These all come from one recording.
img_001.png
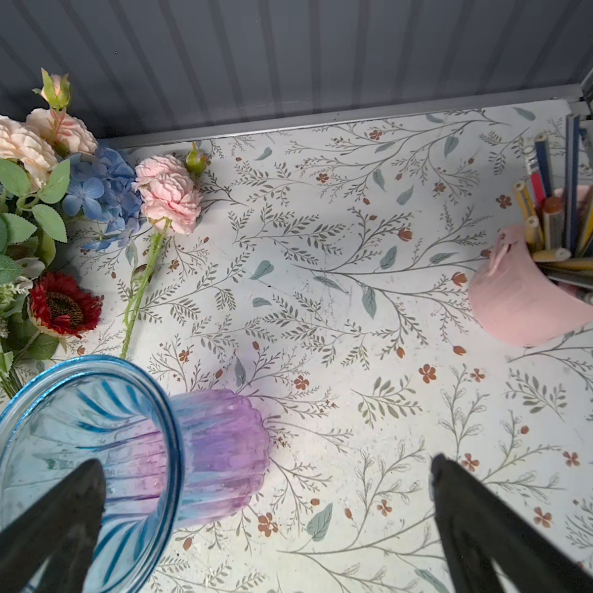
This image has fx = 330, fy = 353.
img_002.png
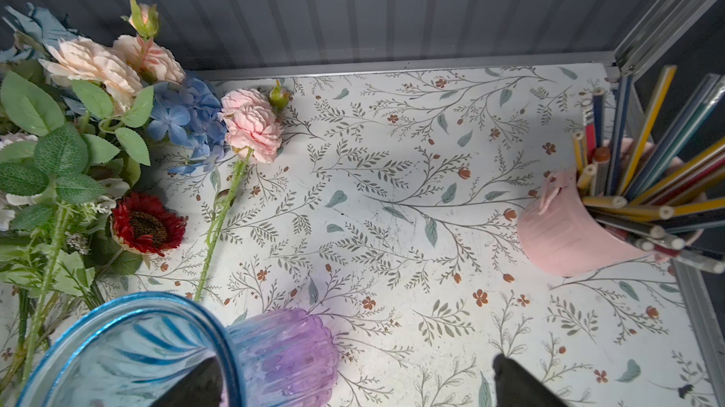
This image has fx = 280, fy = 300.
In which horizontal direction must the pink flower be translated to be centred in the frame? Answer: right
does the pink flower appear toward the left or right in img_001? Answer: left
